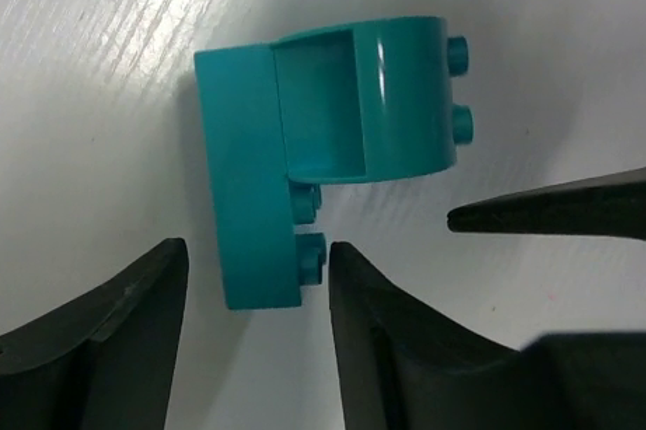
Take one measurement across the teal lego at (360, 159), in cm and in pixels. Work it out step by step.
Real span ≈ 5.4 cm
Opposite edges: (211, 179), (454, 148)
Span in pixels = √((454 − 211)² + (179 − 148)²) = 245 px
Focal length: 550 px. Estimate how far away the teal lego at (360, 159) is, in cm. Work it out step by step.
Distance = focal length × real span / span in pixels = 550 × 5.4 / 245 = 12.1 cm
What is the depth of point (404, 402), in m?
0.061
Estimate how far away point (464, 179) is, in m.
0.179
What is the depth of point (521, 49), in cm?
18.0
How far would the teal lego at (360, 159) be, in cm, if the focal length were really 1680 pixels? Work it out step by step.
Distance = focal length × real span / span in pixels = 1680 × 5.4 / 245 = 37.0 cm
